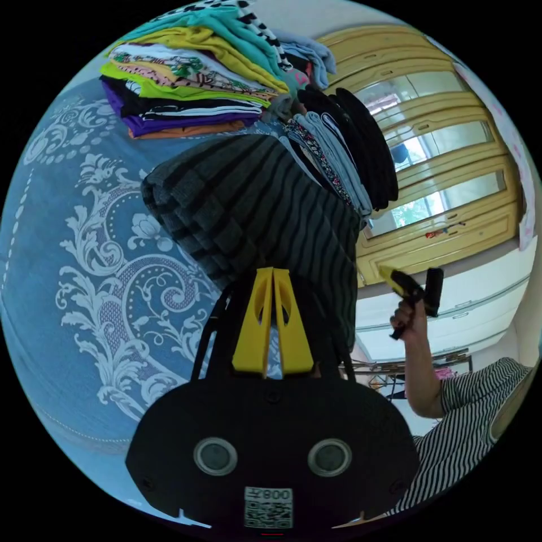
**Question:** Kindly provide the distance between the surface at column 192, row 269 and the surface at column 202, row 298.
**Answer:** 5.8 cm

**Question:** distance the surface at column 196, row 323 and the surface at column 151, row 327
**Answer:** 8.0 cm

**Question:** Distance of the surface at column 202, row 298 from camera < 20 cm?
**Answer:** nope

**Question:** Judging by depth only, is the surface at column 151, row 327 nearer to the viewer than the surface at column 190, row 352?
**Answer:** yep

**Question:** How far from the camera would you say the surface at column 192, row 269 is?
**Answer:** 27.7 cm

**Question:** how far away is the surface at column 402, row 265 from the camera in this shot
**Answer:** 153.4 cm

